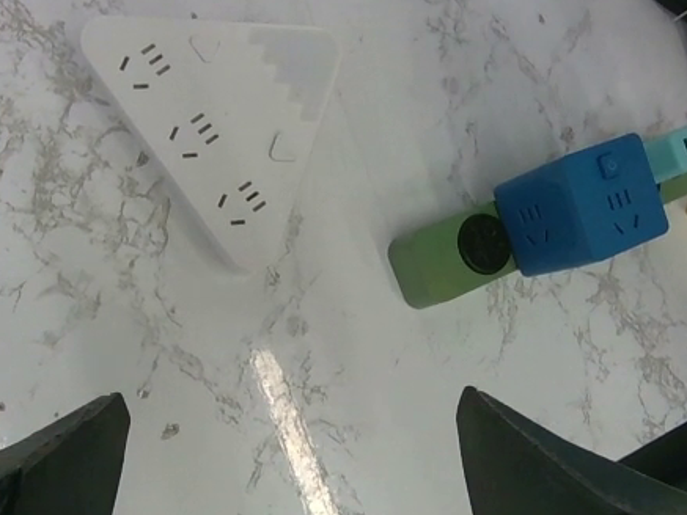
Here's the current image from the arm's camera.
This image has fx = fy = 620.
Q: If we drive the gripper forward 56 centimetres, do the fingertips go past the point where they'd be even with the teal USB block located at (684, 149)? Answer yes or no.
A: yes
Q: Which way, right or left, should the teal USB block located at (684, 149) be shifted to be centred horizontally in the image?
A: left
